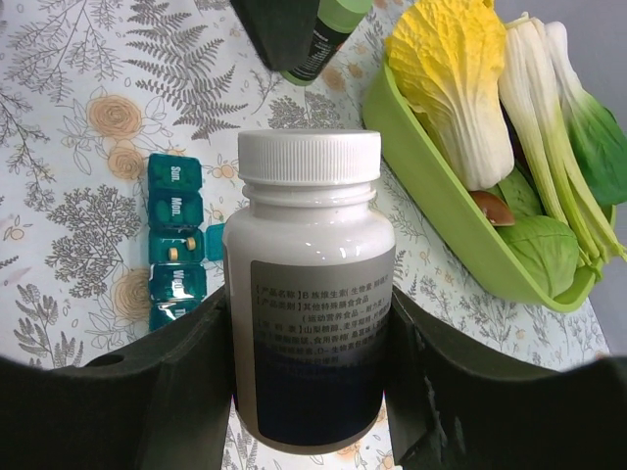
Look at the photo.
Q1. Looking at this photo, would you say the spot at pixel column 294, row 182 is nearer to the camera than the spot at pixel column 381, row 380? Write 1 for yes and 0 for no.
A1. 1

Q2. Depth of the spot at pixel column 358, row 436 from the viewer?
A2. approximately 11.2 centimetres

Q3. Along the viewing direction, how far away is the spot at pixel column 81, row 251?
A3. approximately 27.3 centimetres

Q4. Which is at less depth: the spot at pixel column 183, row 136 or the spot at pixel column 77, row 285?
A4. the spot at pixel column 77, row 285

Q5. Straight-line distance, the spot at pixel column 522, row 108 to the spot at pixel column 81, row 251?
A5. approximately 42.5 centimetres

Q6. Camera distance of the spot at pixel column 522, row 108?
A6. approximately 39.4 centimetres

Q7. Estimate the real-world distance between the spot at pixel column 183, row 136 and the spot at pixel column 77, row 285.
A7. approximately 14.8 centimetres

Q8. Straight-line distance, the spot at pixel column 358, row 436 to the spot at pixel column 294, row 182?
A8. approximately 7.6 centimetres

